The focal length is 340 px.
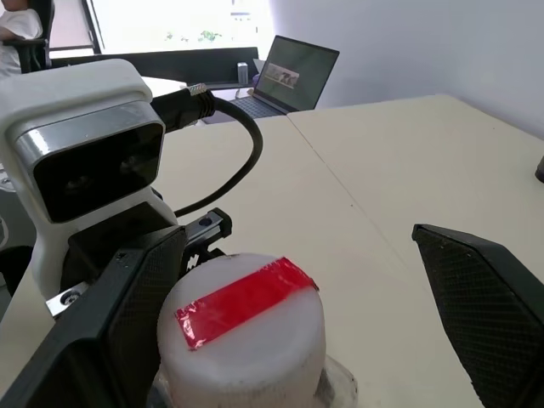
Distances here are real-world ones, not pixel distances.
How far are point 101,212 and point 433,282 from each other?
0.124m

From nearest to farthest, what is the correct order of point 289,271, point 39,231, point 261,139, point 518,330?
point 518,330, point 289,271, point 39,231, point 261,139

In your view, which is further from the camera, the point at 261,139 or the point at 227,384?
the point at 261,139

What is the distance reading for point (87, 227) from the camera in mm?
139

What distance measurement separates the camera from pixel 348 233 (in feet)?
1.273

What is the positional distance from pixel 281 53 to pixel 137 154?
41.10 inches

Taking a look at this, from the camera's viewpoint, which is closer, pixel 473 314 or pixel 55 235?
pixel 473 314

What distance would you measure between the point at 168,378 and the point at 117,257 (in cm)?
2.9

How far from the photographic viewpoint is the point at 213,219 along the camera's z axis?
0.167m

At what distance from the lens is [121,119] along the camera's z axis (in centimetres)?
10.4

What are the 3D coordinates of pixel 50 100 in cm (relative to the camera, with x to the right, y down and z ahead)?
(-6.2, -3.0, 9.6)

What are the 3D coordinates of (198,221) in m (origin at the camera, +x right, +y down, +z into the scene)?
(-0.033, 0.008, 0.167)

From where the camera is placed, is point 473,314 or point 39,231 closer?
point 473,314

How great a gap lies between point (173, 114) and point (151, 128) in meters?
0.024

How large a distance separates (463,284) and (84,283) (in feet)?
0.460

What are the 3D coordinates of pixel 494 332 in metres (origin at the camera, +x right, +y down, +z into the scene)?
(0.046, 0.026, 0.067)

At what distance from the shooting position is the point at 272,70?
3.494ft

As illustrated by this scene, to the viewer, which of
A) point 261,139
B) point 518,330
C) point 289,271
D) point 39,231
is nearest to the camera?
point 518,330

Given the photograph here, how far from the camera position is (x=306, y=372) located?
75mm

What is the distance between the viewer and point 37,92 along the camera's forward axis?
0.097 meters

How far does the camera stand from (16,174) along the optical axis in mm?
105

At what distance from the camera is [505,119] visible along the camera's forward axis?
25.81 inches
